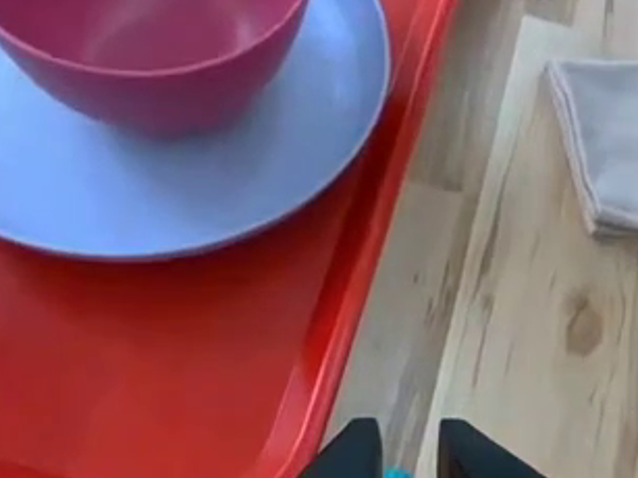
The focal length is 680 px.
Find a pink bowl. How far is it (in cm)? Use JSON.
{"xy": [150, 40], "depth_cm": 35.3}
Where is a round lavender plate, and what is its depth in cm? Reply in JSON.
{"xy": [86, 190], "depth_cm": 32.7}
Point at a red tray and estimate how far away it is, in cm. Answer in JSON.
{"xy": [94, 397], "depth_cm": 29.3}
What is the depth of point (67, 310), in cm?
30.8
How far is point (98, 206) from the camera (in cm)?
32.3
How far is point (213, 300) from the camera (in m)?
0.32
